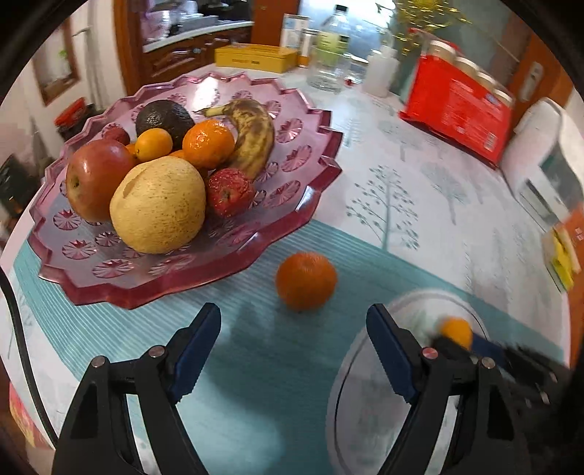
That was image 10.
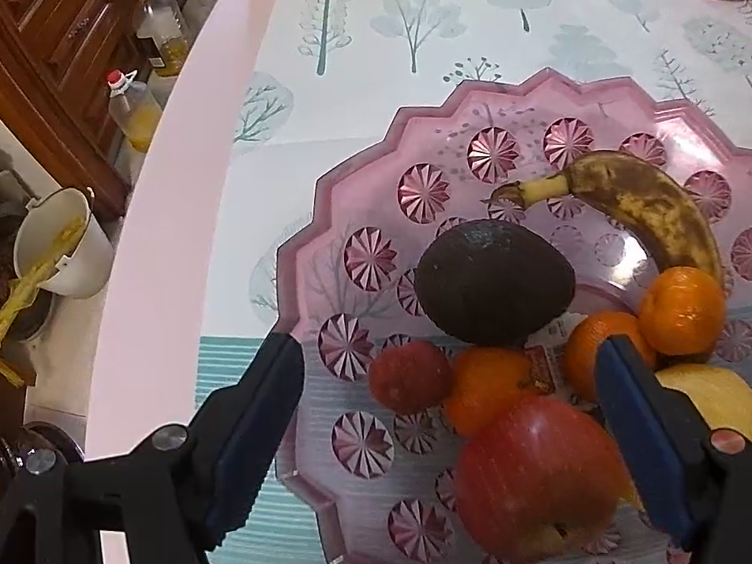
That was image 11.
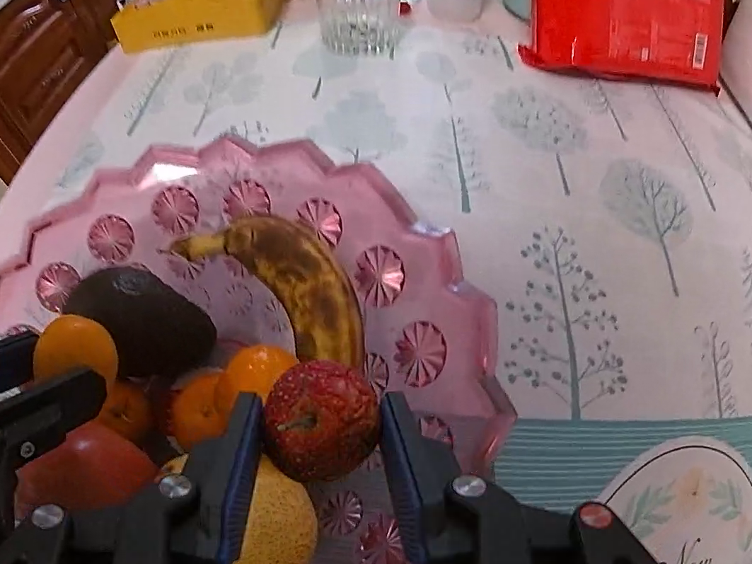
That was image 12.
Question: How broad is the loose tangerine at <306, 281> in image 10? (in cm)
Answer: Side to side, the width of the loose tangerine at <306, 281> in image 10 is about 4.0cm.

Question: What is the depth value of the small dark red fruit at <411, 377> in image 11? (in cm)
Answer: The depth at the small dark red fruit at <411, 377> in image 11 is 18.4cm.

